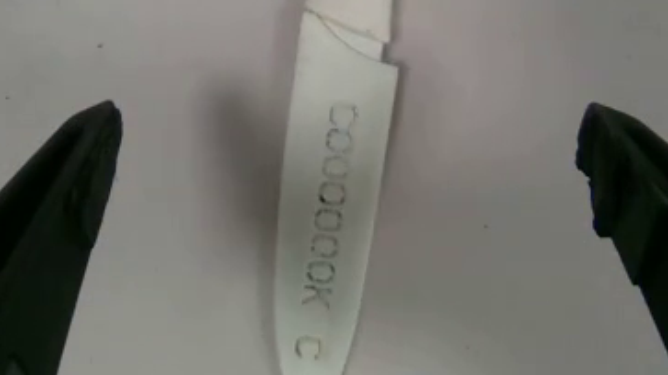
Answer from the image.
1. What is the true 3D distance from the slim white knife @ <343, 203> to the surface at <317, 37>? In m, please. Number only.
0.043
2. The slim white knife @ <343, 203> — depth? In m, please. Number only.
0.154
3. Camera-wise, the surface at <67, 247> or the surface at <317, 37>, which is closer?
surface at <67, 247>
